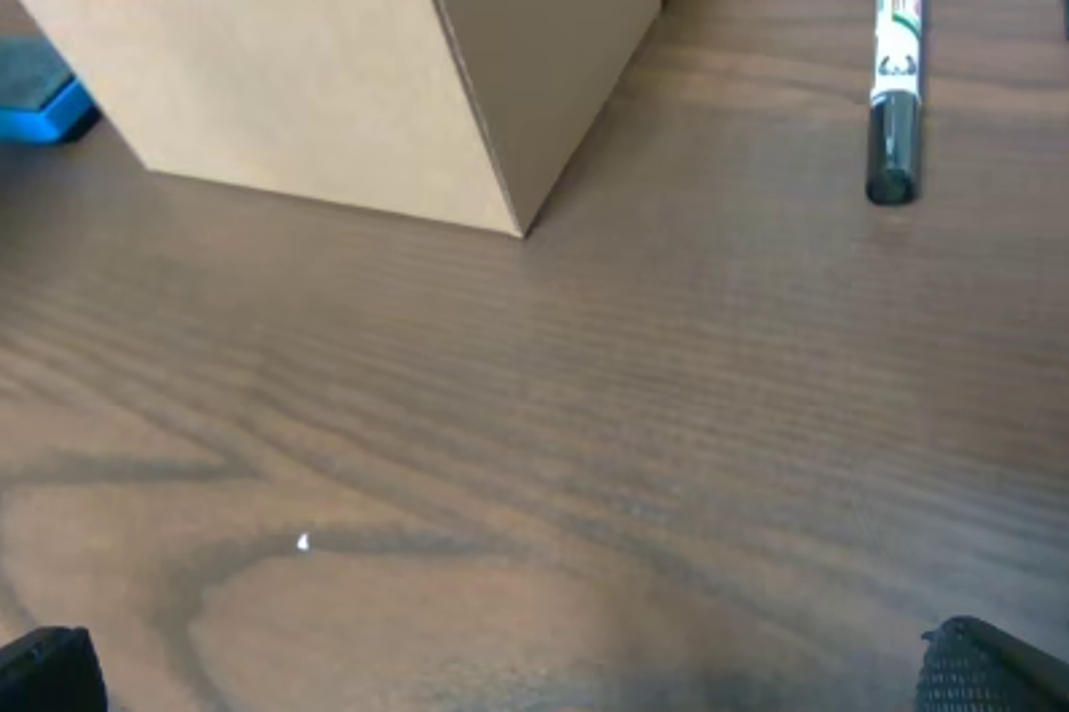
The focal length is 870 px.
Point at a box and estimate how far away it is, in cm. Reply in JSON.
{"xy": [342, 47], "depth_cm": 24.8}
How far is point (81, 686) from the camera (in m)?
0.093
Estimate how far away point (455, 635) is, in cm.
22.1
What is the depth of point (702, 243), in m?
0.276
